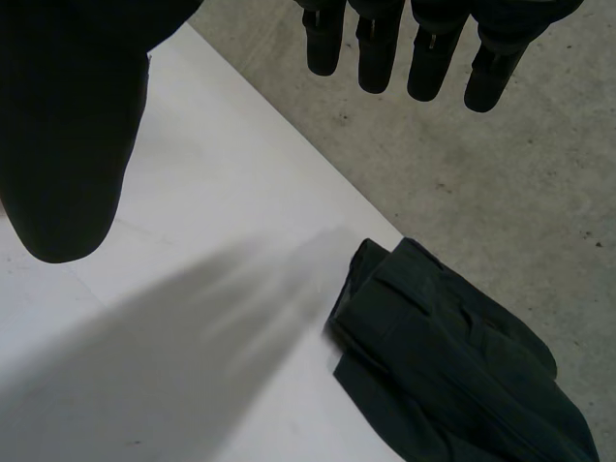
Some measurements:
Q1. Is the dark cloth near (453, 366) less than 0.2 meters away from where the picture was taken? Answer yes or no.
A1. no

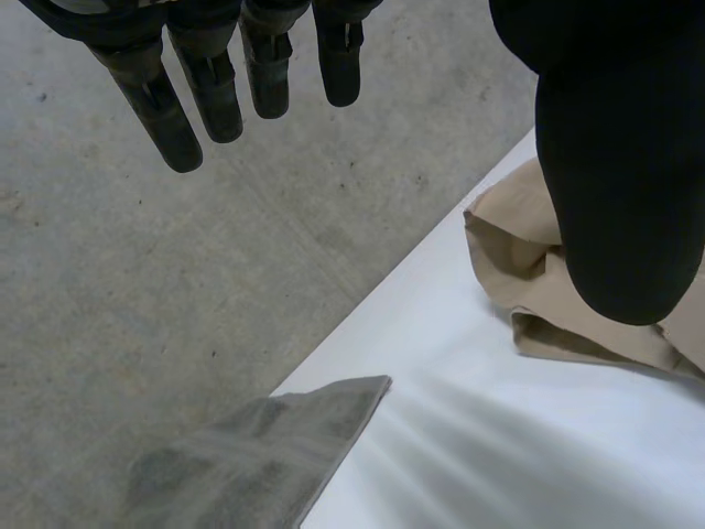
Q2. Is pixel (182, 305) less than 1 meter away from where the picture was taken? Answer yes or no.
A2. yes

